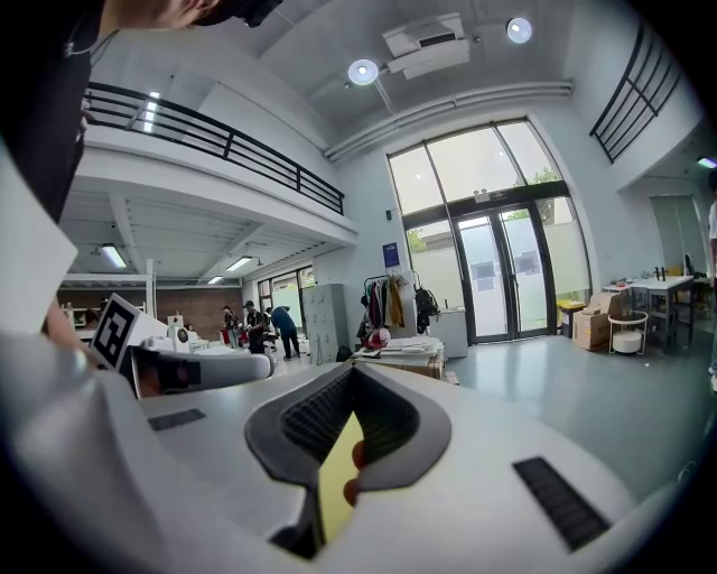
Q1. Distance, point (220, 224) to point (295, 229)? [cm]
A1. Straight line: 131.4 cm.

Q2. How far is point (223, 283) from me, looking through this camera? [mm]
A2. 5686 mm, roughly.

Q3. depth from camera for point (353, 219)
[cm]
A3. Its depth is about 374.5 cm.

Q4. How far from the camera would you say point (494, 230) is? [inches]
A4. Its depth is about 100.1 in.

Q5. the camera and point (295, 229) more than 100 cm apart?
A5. yes

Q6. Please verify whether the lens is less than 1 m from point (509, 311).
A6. no

